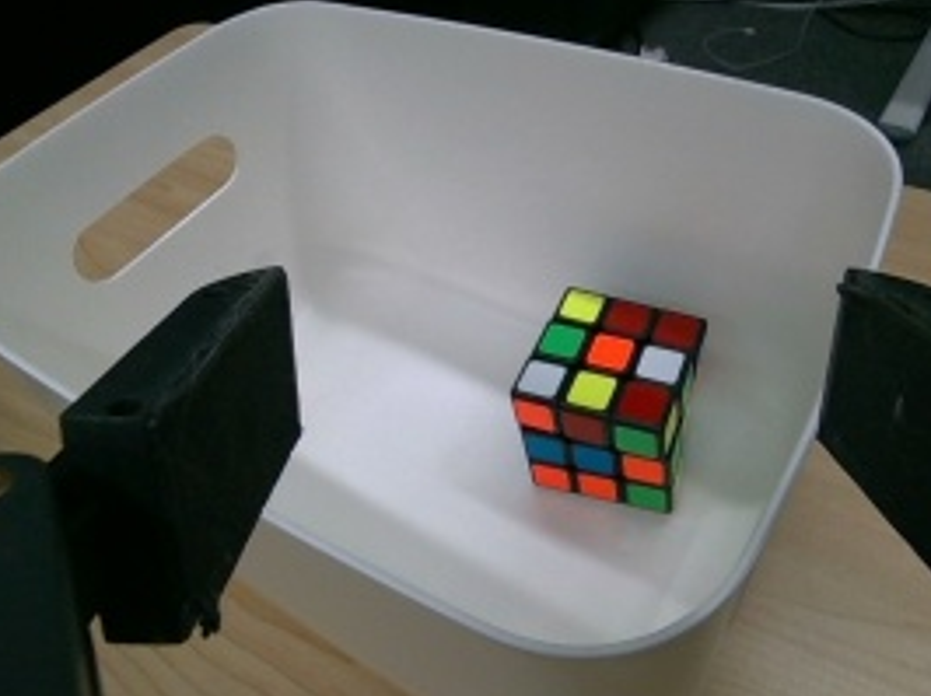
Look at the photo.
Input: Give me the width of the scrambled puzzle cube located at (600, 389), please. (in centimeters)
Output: Approx. 5.8 centimeters
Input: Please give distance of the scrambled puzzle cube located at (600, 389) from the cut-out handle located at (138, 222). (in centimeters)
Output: Approx. 33.4 centimeters
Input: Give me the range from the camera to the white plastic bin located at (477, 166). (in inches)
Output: Approx. 12.7 inches
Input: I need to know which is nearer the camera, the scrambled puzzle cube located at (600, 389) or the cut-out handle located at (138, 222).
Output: The scrambled puzzle cube
